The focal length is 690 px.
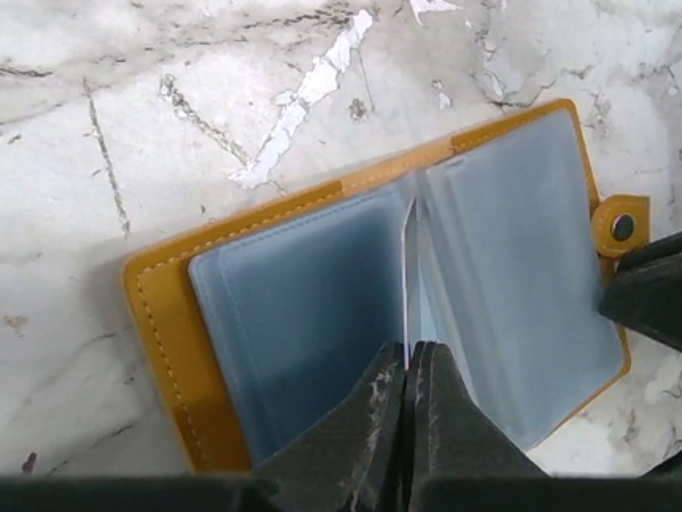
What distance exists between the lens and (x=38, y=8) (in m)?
0.14

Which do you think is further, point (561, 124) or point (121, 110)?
point (561, 124)

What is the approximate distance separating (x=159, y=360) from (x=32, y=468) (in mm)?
31

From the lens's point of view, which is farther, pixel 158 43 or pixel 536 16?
pixel 536 16

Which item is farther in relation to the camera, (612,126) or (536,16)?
(612,126)

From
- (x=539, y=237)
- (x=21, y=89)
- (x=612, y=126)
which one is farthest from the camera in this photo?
(x=612, y=126)

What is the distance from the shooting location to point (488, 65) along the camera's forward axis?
21.0 centimetres

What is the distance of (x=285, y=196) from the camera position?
0.569ft

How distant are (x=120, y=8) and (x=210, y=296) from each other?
63 millimetres

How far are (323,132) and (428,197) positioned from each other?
33 mm

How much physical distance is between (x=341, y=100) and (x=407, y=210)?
33 mm

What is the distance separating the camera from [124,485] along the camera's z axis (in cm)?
3.5

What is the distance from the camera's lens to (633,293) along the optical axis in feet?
0.67

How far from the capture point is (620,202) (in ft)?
0.72

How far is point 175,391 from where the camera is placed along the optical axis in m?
0.15

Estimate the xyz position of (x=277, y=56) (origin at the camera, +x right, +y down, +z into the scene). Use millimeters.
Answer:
(-15, -48, 172)

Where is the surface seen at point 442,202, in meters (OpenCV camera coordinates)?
(0.028, -0.014, 0.187)

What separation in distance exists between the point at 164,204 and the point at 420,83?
81 mm

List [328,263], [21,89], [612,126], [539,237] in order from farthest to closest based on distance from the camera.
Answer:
[612,126]
[539,237]
[328,263]
[21,89]

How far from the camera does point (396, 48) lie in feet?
0.63

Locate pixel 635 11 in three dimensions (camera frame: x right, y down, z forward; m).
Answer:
(0.113, -0.094, 0.251)

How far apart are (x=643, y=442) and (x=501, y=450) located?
0.21 metres

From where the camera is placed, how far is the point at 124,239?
15.4 centimetres
